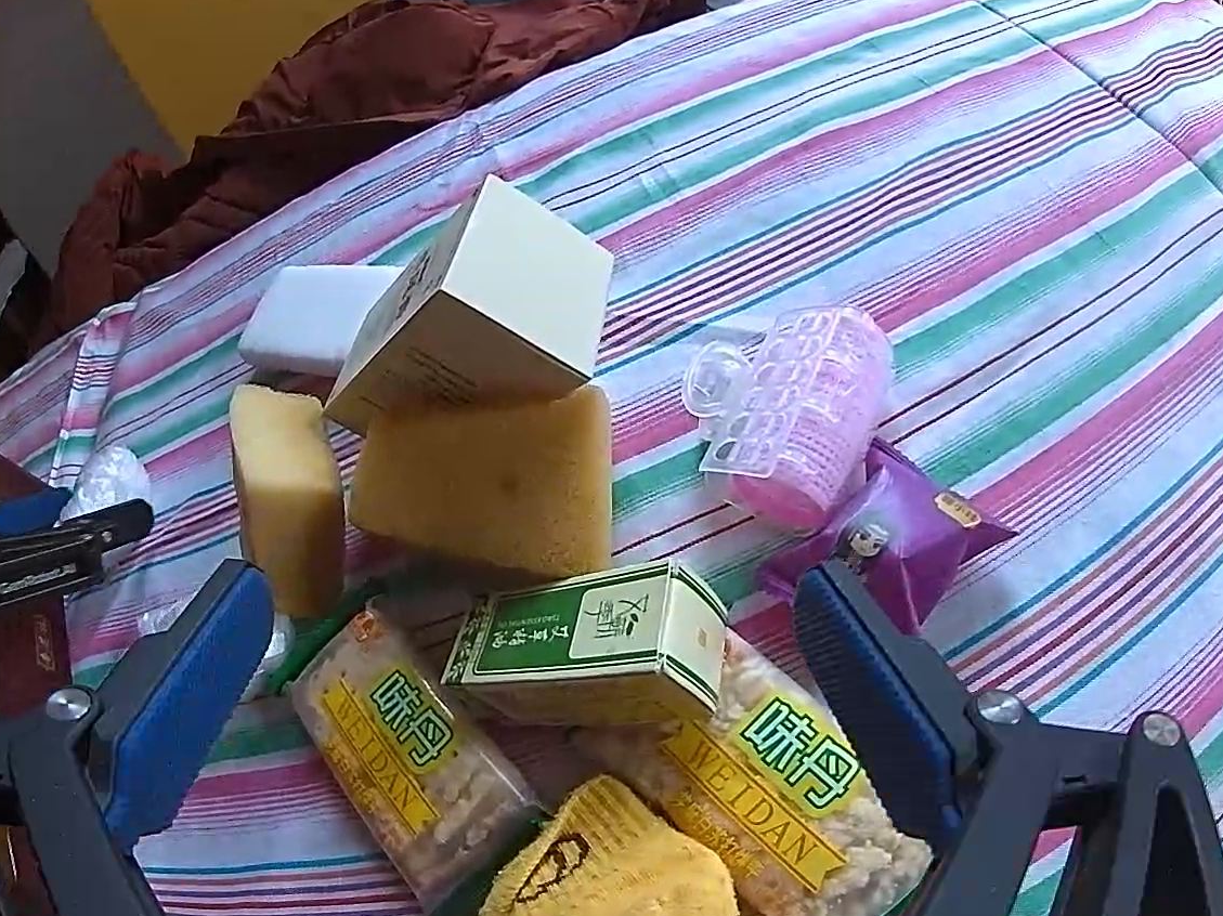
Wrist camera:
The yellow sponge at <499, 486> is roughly 5 centimeters across.
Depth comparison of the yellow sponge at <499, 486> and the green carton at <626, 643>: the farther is the yellow sponge.
